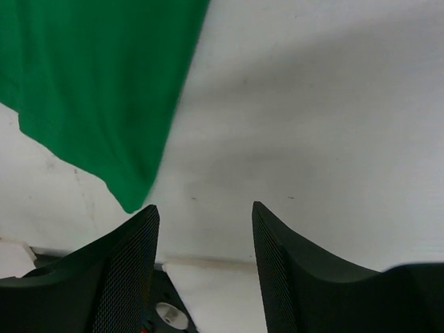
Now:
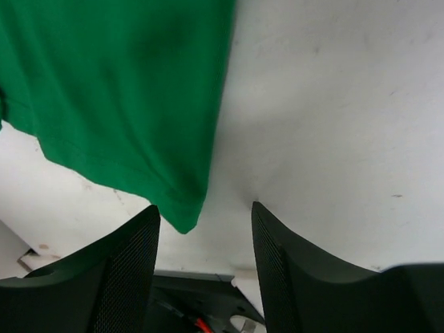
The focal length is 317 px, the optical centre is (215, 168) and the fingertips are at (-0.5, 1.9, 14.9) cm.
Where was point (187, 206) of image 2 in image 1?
[137, 189]
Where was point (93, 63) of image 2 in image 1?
[84, 60]
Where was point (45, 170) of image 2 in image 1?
[14, 143]
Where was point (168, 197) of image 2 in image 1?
[123, 179]
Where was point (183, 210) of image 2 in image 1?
[133, 192]
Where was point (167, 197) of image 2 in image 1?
[121, 179]
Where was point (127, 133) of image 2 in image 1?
[99, 120]
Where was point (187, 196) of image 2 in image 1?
[138, 180]
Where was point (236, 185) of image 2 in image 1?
[178, 175]
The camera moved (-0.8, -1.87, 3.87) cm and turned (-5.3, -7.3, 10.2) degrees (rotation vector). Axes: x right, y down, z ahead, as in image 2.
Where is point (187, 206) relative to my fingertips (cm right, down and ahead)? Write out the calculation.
Same point in image 1: (137, 189)
Lens distortion: small
Corrected for the turn = (137, 189) rotated by (5.3, 7.3, -10.2) degrees = (181, 169)
Parallax in y = 169 − 206 = -37 px
Pixels from centre = 169 − 168 = 1 px
Depth = (focal length × move down − pixels from centre × move ahead) / parallax = (317 × (-1.87) − 1 × 3.87) / (-37) = (-592.79 − 3.87) / (-37) = -596.66 / (-37) = 16.1 cm
Right of the camera = (x − centre x) × depth / focal length = (187 − 215) × 16.1 / 317 = -1.4 cm
Down from the camera = (y − centre y) × depth / focal length = (206 − 168) × 16.1 / 317 = 1.9 cm
Offset = (right, down, depth) − fingertips = (-1.4, 1.9, 16.1) − (-0.5, 1.9, 14.9) = (-0.9, 0.0, 1.2) cm
Would closing now pinch that exact spot? maybe
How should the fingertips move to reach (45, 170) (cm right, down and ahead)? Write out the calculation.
Same point in image 1: (14, 143)
Lens distortion: small
Corrected for the turn = (14, 143) rotated by (5.3, 7.3, -10.2) degrees = (62, 147)
Parallax in y = 147 − 170 = -23 px
Pixels from centre = 147 − 168 = -21 px
Depth = (focal length × move down − pixels from centre × move ahead) / parallax = (317 × (-1.87) − (-21) × 3.87) / (-23) = (-592.79 − (-81.27)) / (-23) = -511.52 / (-23) = 22.2 cm
Right of the camera = (x − centre x) × depth / focal length = (45 − 215) × 22.2 / 317 = -11.9 cm
Down from the camera = (y − centre y) × depth / focal length = (170 − 168) × 22.2 / 317 = 0.1 cm
Offset = (right, down, depth) − fingertips = (-11.9, 0.1, 22.2) − (-0.5, 1.9, 14.9) = (-11.4, -1.8, 7.3) cm
Would closing now pinch that exact spot? no
